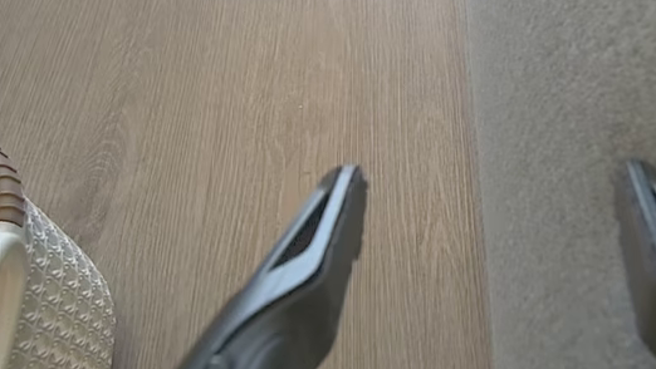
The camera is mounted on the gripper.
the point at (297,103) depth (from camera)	18.5 inches.
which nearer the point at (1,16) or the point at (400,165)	The point at (400,165).
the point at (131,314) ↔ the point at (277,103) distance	6.3 inches.
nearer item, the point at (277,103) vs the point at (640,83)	The point at (640,83).
